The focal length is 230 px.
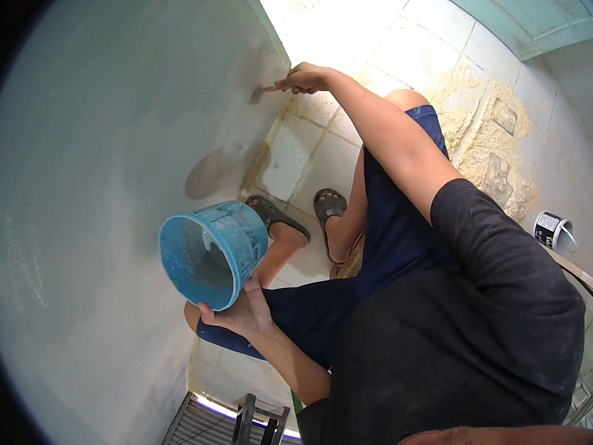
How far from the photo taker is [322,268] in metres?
0.880

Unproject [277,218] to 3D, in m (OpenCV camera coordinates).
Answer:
(-0.068, -0.015, 0.799)

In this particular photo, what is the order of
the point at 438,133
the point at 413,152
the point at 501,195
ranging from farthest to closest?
the point at 501,195, the point at 438,133, the point at 413,152

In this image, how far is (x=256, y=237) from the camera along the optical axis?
1.126ft

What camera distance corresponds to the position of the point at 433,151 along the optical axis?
10.12 inches

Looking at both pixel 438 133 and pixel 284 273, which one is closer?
pixel 438 133

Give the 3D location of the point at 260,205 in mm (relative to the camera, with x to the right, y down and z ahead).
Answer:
(-128, -59, 810)

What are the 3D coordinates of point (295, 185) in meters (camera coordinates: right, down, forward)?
(-0.005, -0.130, 0.813)

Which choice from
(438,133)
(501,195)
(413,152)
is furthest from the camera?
(501,195)

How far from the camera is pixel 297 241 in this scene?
77.2 centimetres

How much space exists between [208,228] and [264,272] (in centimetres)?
36.0

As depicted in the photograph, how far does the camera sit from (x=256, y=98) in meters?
0.505

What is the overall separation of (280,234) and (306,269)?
0.229m

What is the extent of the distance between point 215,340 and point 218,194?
0.425 meters

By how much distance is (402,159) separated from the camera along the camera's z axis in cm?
28.5

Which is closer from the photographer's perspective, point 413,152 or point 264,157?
point 413,152

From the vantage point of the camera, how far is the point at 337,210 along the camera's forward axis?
28.93 inches

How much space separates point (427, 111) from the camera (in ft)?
1.034

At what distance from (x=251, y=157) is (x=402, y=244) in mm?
599

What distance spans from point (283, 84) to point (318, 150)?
33.3 centimetres

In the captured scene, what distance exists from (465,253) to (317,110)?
2.270 feet

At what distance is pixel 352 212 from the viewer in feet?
1.866

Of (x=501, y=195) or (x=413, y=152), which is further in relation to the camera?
(x=501, y=195)
